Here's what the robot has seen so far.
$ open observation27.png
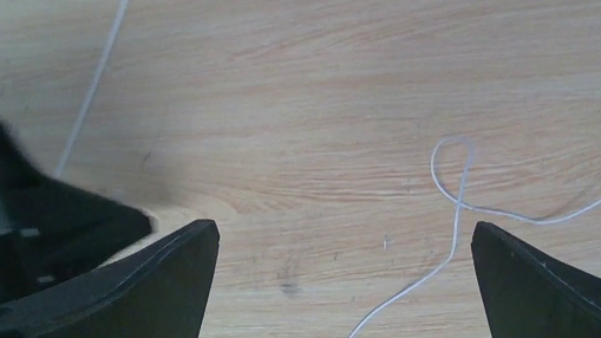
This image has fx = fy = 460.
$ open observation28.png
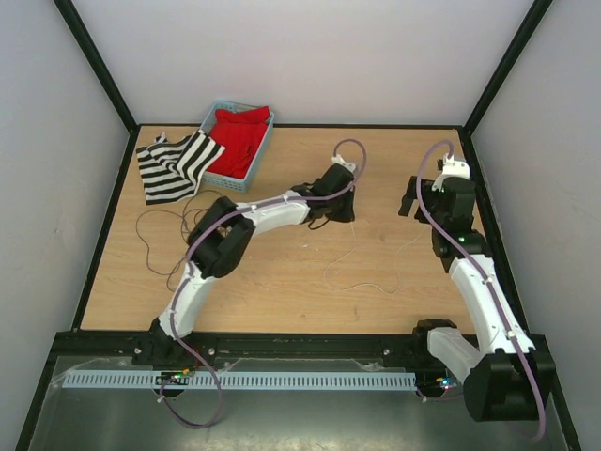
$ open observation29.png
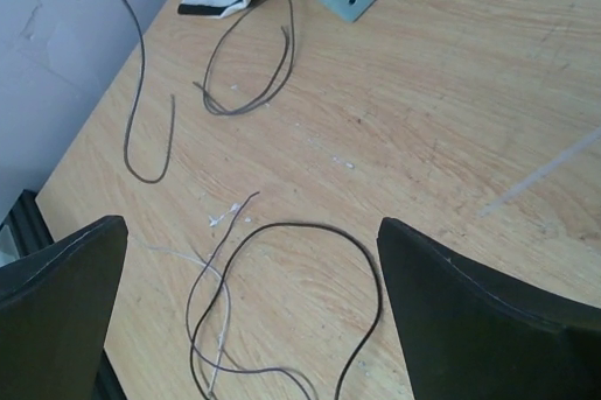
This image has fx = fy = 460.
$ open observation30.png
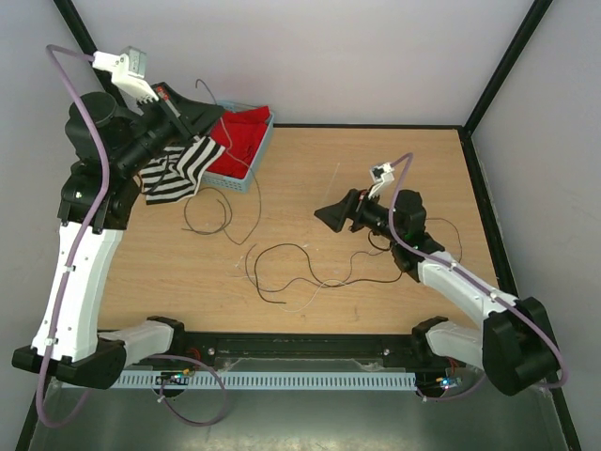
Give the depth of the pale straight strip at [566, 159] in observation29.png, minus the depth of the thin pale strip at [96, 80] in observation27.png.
-0.087 m

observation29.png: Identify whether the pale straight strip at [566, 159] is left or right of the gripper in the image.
Right

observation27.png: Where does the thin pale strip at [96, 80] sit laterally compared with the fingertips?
0.215 m left

